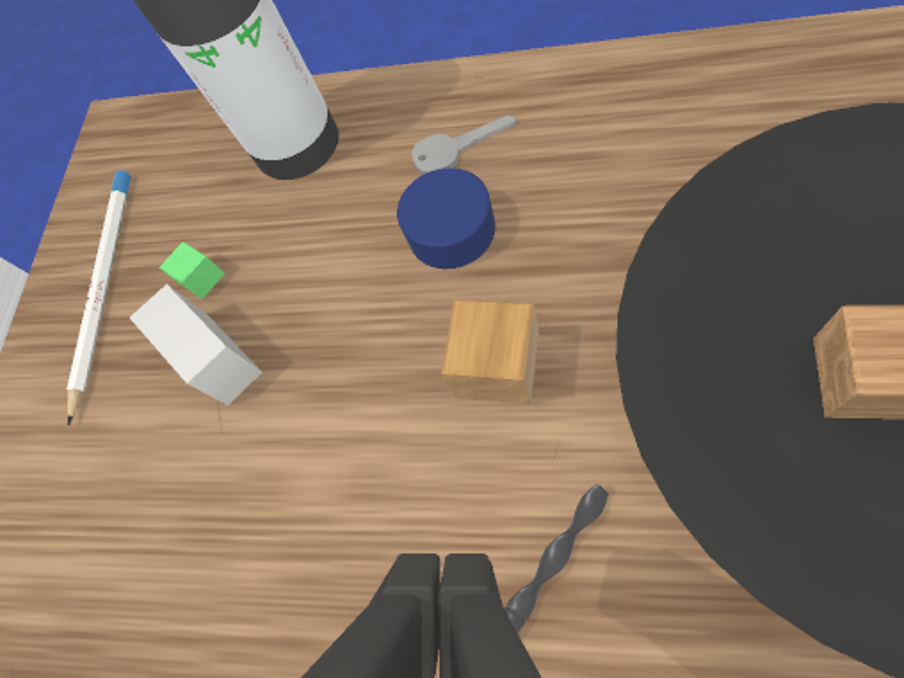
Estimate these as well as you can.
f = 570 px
The distance from the fingertips to the cylinder is 6.6 in.
Before approaching the block at (492, 351), the arm must first move 0.5 in right and 2.2 in up.
The remaining forward travel before the fingers are even with the block at (492, 351) is 3.2 in.
In the gripper's forward direction, the gap from the tips to the drill bit measures 2.6 in.
